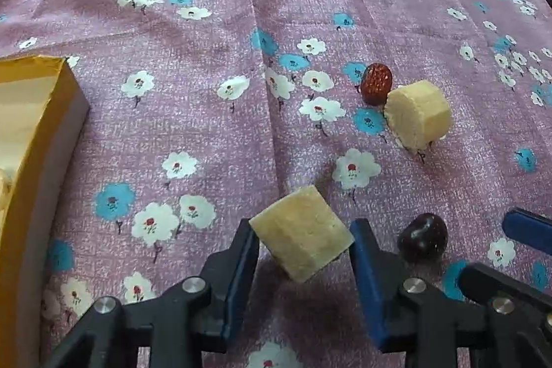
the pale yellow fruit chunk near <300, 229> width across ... 27 mm.
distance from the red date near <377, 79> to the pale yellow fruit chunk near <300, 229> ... 121 mm.
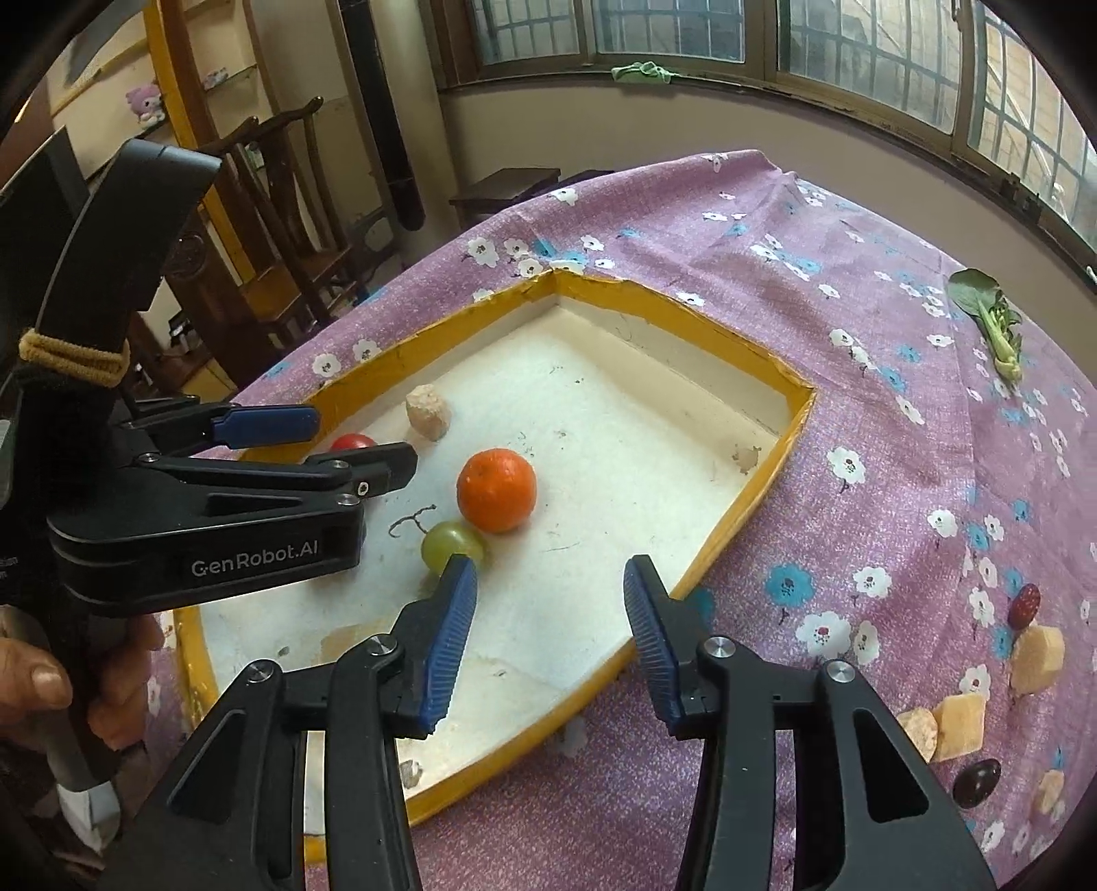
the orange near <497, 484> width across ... 34 mm.
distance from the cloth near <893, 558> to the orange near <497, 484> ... 193 mm.
